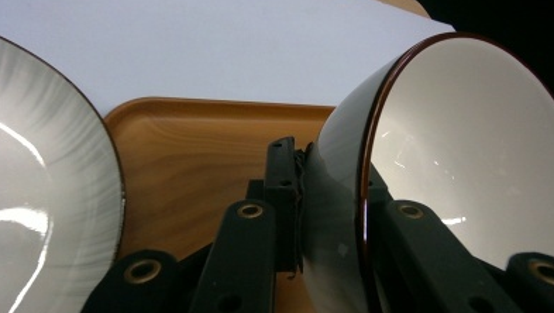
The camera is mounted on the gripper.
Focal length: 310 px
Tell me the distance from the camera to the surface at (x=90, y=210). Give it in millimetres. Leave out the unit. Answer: 133
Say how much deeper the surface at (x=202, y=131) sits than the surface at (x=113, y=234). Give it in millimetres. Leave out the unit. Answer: 76
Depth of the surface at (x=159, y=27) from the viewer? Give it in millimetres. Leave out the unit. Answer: 233
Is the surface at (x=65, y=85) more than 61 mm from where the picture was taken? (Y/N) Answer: Y.
